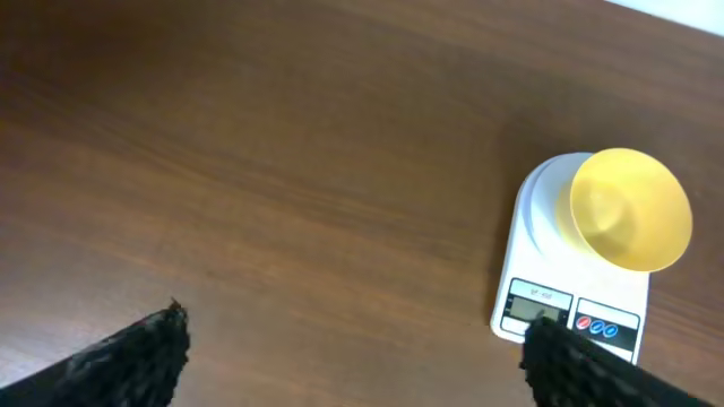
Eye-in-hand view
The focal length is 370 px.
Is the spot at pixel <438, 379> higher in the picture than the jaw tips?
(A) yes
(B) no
B
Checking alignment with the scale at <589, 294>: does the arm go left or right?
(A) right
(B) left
A
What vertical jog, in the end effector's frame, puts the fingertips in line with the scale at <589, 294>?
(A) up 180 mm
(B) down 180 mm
B
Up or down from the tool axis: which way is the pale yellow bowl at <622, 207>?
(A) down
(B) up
A
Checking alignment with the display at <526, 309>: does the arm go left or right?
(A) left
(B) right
B
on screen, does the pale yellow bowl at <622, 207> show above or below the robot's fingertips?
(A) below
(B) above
B
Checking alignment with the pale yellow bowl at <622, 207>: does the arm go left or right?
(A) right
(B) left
A
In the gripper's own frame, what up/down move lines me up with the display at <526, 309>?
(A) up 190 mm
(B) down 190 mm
B
